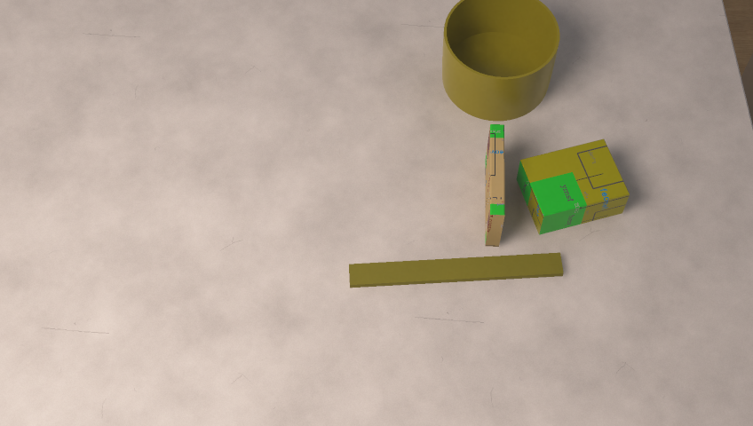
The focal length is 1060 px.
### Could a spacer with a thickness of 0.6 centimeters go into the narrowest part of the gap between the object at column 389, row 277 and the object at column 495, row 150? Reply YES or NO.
YES

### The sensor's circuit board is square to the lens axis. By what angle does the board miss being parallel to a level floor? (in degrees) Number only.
29

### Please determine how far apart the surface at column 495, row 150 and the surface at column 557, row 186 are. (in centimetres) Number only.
6.2

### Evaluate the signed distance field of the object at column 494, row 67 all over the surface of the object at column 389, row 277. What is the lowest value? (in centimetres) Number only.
14.1

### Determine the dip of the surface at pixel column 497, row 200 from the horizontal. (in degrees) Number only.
0

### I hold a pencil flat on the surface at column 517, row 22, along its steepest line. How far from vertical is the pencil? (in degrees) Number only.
1

